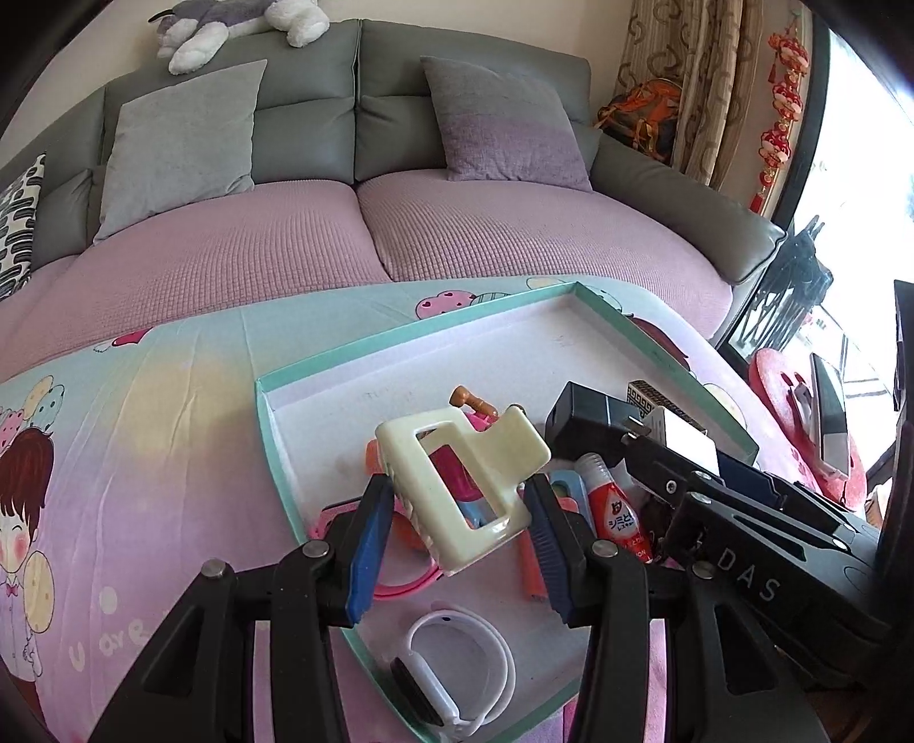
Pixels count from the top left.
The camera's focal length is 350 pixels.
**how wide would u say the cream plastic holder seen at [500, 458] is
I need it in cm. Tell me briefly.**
roughly 4.8 cm

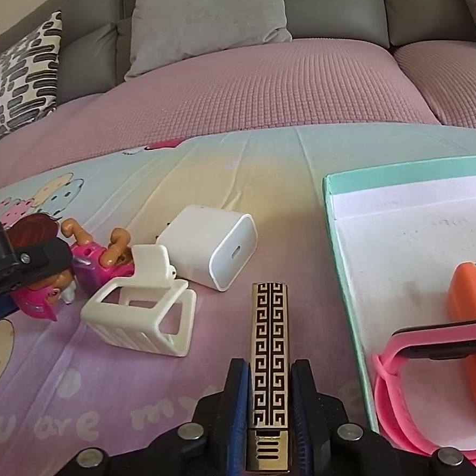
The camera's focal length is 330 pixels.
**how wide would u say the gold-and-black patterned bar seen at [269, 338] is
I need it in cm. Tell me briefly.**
roughly 1.3 cm

